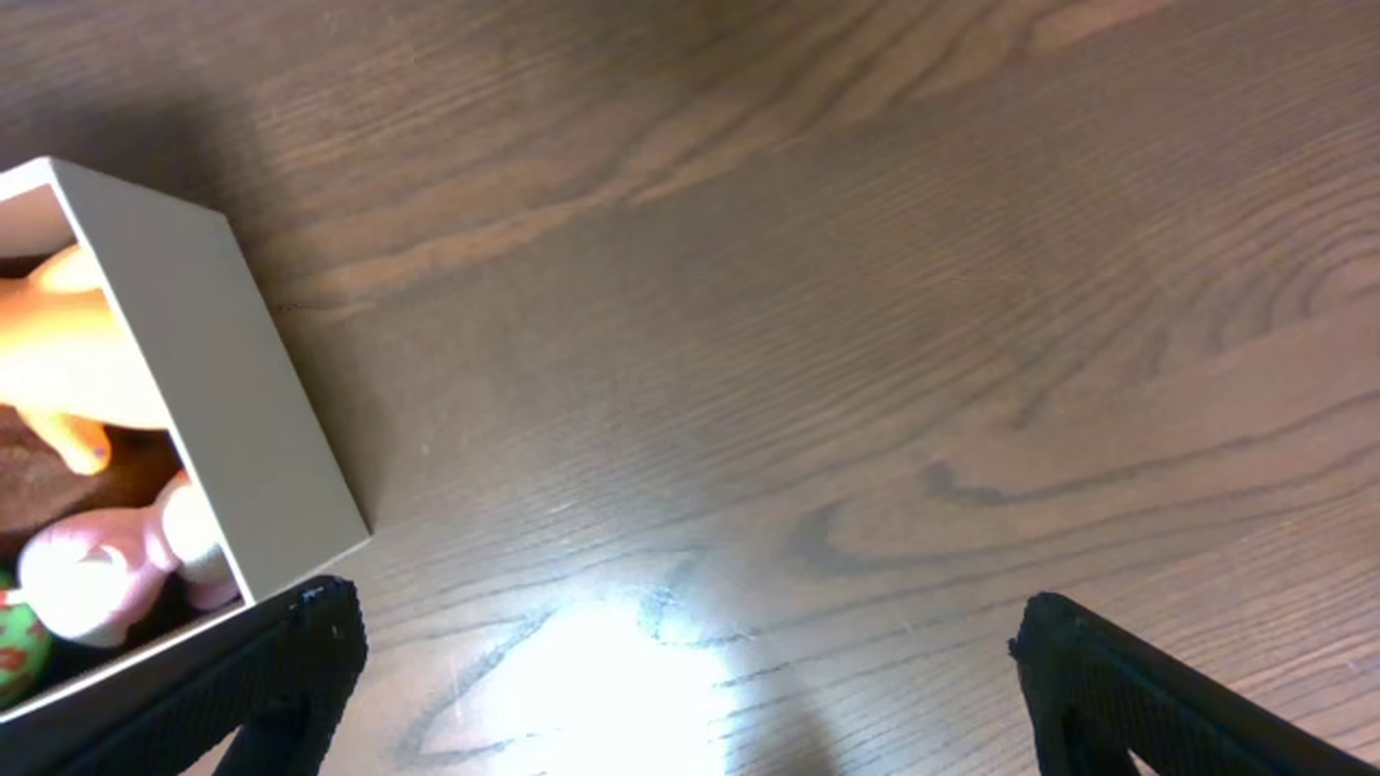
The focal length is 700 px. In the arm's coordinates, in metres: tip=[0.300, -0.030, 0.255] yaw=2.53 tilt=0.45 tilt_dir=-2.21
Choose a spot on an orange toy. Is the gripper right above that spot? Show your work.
Orange toy: at (78, 386)
Spot straight below the gripper: (678, 461)
Error right in the image ≈ -0.255 m
Error up in the image ≈ 0.035 m
Image right, in the arm's axes = (cos(yaw), sin(yaw)) = (cos(2.53), sin(2.53)) = (-0.819, 0.574)
Image up, in the arm's axes = (-sin(yaw), cos(yaw)) = (-0.574, -0.819)
Move = error right × image right + error up × image up = -0.255 × (-0.819, 0.574) + 0.035 × (-0.574, -0.819) = (0.189, -0.175) m
New position = tip + move = (0.300, -0.030) + (0.189, -0.175) = (0.489, -0.205) m
Length of the move = √(0.189² + (-0.175)²) = 0.258 m
Lined up (within 0.02 m)? 0.258 ≥ 0.02, so no
